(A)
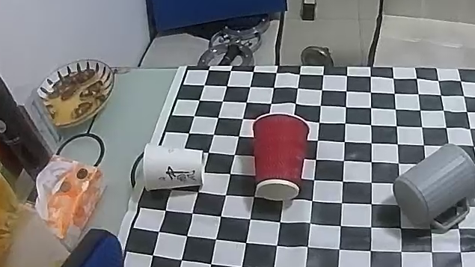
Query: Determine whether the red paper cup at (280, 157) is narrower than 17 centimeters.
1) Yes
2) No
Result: 1
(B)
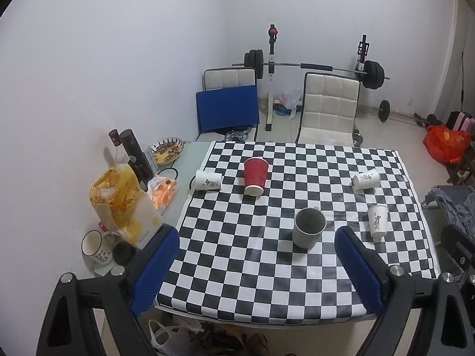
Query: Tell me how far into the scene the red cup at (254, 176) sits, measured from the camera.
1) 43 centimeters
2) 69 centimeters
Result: 2
